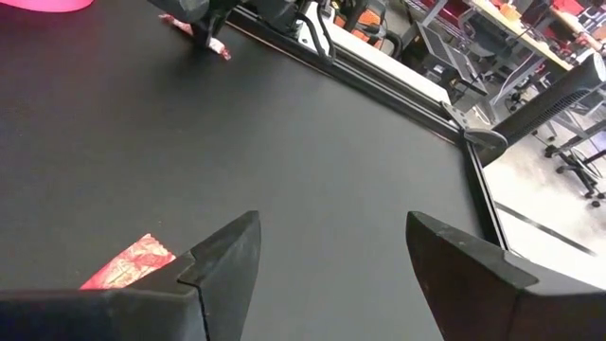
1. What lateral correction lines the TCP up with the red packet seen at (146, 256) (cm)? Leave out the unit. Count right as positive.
-12.1
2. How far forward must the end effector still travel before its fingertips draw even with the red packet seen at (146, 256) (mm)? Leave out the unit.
80
